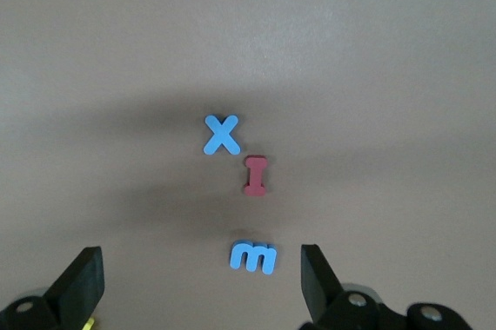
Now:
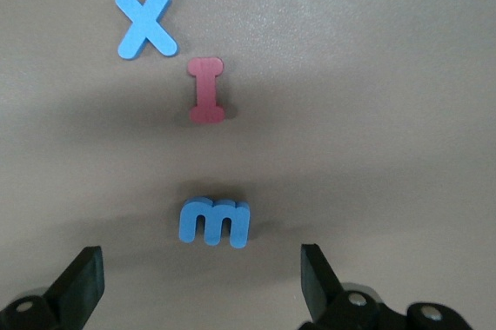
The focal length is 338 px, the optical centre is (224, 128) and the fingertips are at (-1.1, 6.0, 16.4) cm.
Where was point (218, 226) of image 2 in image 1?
[255, 259]
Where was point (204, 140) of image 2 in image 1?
[251, 205]
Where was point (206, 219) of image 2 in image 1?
[248, 254]
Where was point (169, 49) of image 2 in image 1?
[235, 151]
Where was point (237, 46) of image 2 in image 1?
[277, 150]
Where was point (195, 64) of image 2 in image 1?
[249, 160]
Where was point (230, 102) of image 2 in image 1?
[270, 183]
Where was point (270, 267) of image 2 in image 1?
[286, 287]
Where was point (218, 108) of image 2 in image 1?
[262, 187]
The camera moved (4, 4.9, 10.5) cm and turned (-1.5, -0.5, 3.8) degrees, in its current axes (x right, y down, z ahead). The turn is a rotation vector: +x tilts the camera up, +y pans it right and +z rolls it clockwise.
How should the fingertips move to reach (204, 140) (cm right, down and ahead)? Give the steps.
Match in image 1: (251, 205)
Lens distortion: small
Corrected for the turn = (251, 205) rotated by (1.5, 0.5, -3.8) degrees = (259, 194)
Parallax in x = 259 − 204 = 55 px
Pixels from centre = 259 − 224 = 35 px
Depth = (focal length × move right − pixels from centre × move ahead) ÷ parallax = (338 × 4 − 35 × 10.5) ÷ 55 = (1352 − 367.5) ÷ 55 = 984.5 ÷ 55 = 17.9 cm
Right of the camera = (x − centre x) × depth ÷ focal length = (204 − 224) × 17.9 ÷ 338 = -1.1 cm
Down from the camera = (y − centre y) × depth ÷ focal length = (140 − 128) × 17.9 ÷ 338 = 0.6 cm
Offset = (right, down, depth) − fingertips = (-1.1, 0.6, 17.9) − (-1.1, 6.0, 16.4) = (0.0, -5.4, 1.5) cm
Between the fingers? no
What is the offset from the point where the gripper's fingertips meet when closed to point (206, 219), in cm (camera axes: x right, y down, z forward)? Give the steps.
Match in image 1: (248, 254)
Lens distortion: small
Corrected for the turn = (248, 254) rotated by (1.5, 0.5, -3.8) degrees = (259, 242)
Parallax in x = 259 − 206 = 53 px
Pixels from centre = 259 − 224 = 35 px
Depth = (focal length × move right − pixels from centre × move ahead) ÷ parallax = (338 × 4 − 35 × 10.5) ÷ 53 = (1352 − 367.5) ÷ 53 = 984.5 ÷ 53 = 18.6 cm
Right of the camera = (x − centre x) × depth ÷ focal length = (206 − 224) × 18.6 ÷ 338 = -1.0 cm
Down from the camera = (y − centre y) × depth ÷ focal length = (219 − 128) × 18.6 ÷ 338 = 5.0 cm
Offset = (right, down, depth) − fingertips = (-1.0, 5.0, 18.6) − (-1.1, 6.0, 16.4) = (0.1, -1.0, 2.2) cm
Between the fingers? no
